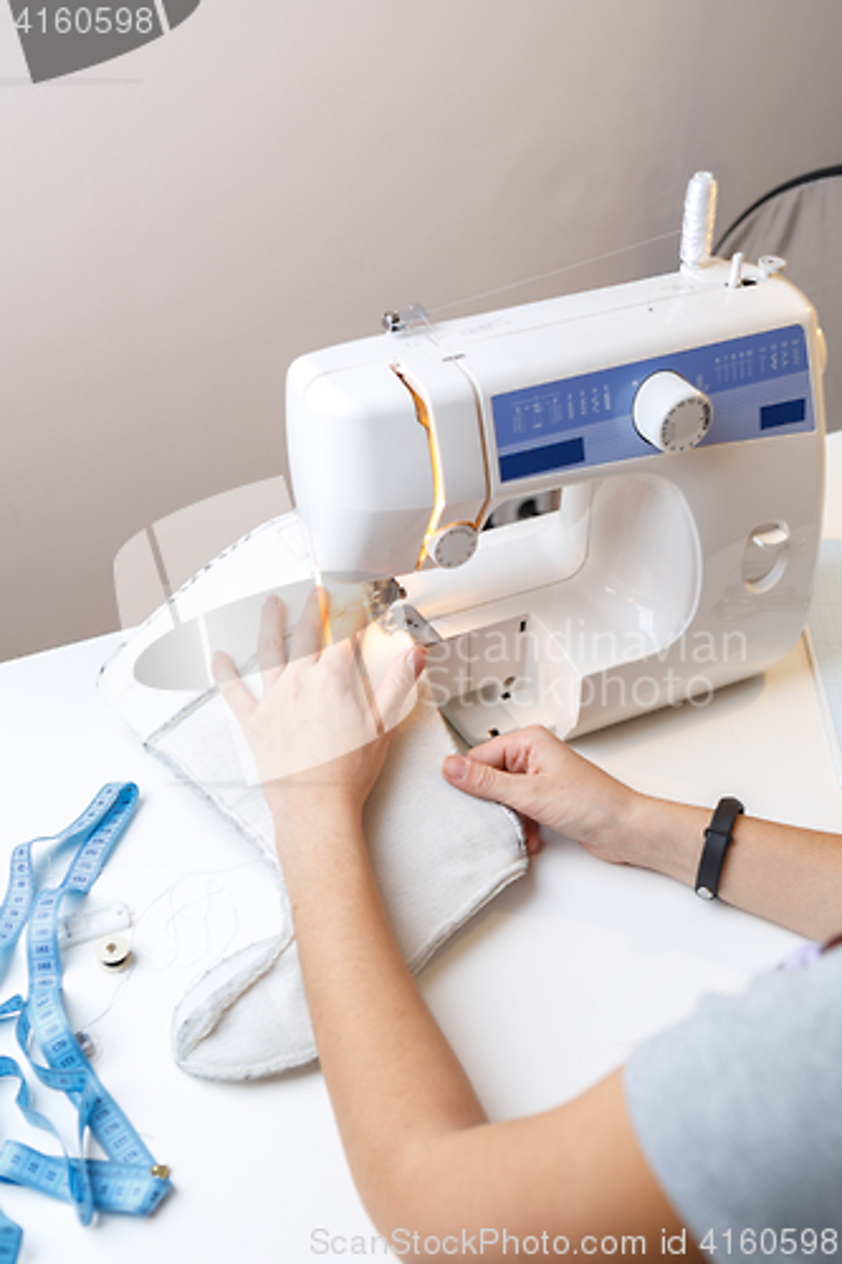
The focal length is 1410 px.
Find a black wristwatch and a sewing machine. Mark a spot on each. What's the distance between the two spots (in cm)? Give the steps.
Black wristwatch: pixel (716, 848), depth ≈ 82.0 cm
Sewing machine: pixel (625, 479), depth ≈ 93.1 cm
Offset across the image ≈ 23.0 cm
Depth offset = 93.1 - 82.0 = 11.1 cm
Distance = sqrt(offset across the image^2 + depth offset^2) = sqrt(23.0^2 + 11.1^2) = 25.5 cm
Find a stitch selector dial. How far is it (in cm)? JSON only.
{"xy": [671, 413], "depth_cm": 82.9}
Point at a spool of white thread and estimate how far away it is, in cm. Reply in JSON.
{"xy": [699, 221], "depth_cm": 89.7}
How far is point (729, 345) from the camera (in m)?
0.861
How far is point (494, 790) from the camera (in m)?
0.853
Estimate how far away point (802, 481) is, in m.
0.921
